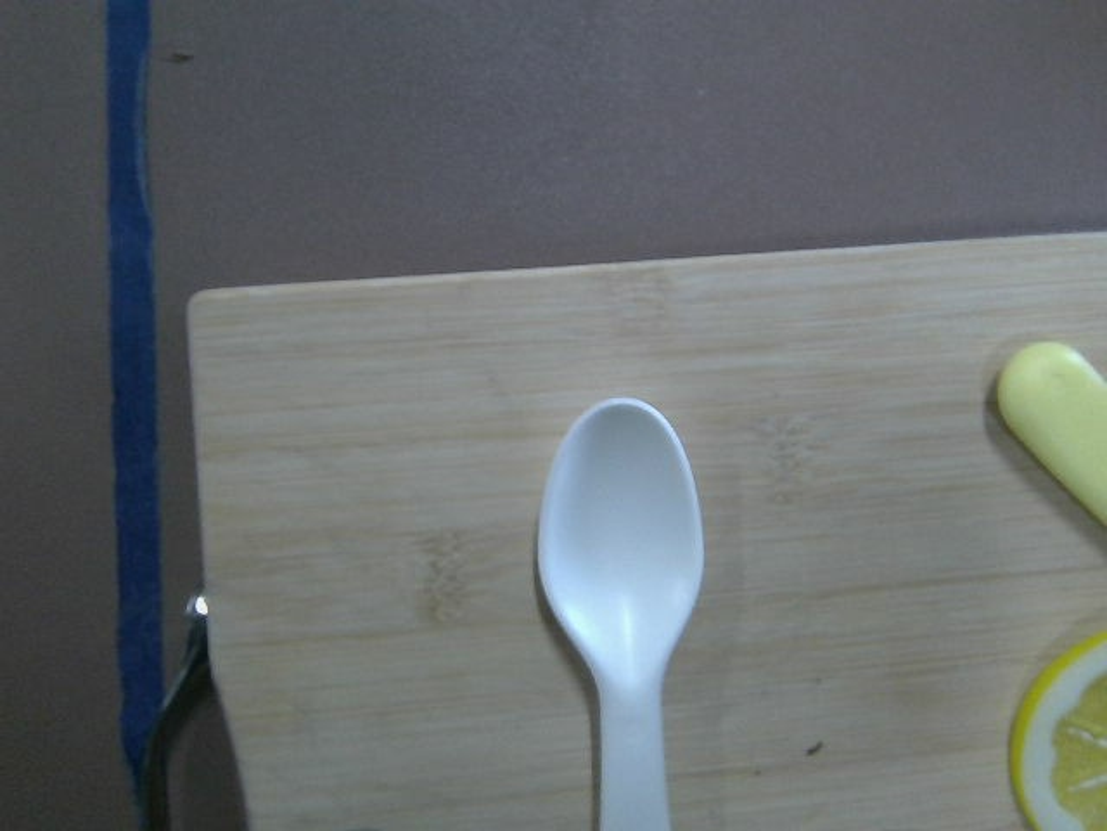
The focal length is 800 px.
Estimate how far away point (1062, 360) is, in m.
0.168
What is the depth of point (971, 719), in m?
0.173
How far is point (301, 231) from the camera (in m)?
0.178
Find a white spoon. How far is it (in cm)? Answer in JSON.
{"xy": [620, 532], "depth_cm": 16.1}
